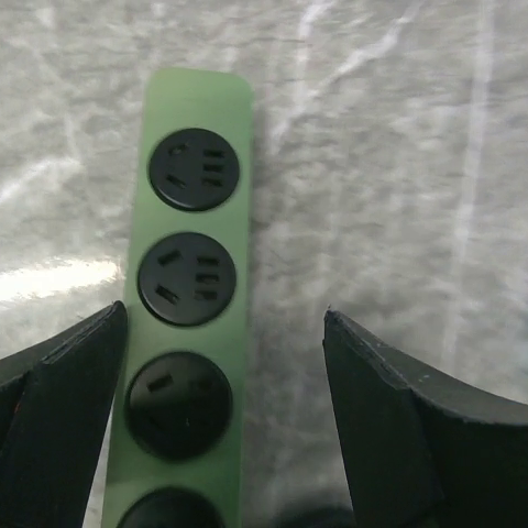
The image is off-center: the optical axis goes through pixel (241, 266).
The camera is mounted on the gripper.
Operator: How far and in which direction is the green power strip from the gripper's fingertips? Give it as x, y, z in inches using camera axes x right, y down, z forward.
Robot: (-0.7, 2.1, -0.2)
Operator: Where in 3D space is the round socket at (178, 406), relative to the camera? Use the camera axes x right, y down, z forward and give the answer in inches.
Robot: (-0.8, 1.9, 5.8)
